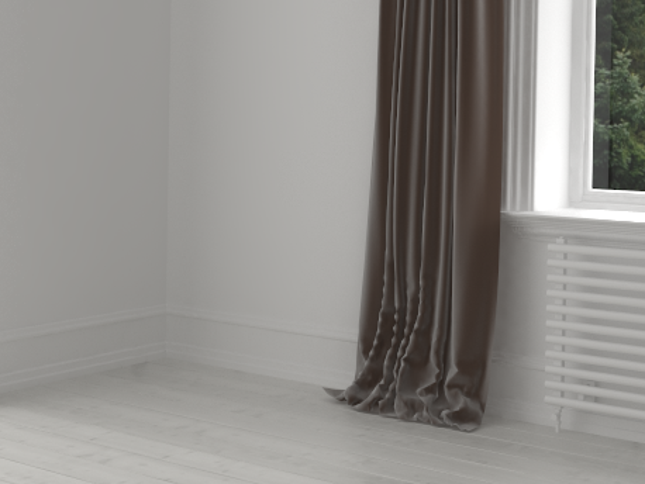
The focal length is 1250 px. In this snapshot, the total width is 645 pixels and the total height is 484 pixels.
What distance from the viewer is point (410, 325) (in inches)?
169

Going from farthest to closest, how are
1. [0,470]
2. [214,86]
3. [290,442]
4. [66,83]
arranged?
[214,86] > [66,83] > [290,442] > [0,470]

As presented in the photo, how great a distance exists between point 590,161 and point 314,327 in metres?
1.14

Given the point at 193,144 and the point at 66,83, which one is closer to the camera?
the point at 66,83

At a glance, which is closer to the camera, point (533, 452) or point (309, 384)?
point (533, 452)

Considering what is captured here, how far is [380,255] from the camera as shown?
434 centimetres

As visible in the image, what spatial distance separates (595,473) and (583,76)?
1414mm

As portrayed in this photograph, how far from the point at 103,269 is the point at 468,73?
1584 millimetres

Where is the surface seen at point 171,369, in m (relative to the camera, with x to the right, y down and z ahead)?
(-0.58, 0.49, 4.80)

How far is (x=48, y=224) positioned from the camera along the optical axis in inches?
175

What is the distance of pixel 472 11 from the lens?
160 inches

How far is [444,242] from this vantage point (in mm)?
4141

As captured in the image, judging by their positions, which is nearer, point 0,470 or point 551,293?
point 0,470

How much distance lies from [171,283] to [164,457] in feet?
4.93

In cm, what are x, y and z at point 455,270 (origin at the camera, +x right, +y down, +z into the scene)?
(43, 9, 412)

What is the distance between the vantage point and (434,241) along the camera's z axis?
4.20 meters

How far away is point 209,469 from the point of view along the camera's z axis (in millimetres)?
3492

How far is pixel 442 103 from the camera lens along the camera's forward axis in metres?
4.15

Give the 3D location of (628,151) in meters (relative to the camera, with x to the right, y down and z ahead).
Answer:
(1.03, -0.31, 4.31)

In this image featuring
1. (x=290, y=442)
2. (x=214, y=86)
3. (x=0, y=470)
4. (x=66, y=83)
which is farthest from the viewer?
(x=214, y=86)

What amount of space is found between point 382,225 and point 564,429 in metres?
0.88

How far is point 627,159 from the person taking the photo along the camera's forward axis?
170 inches

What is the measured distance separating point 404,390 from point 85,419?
105 cm
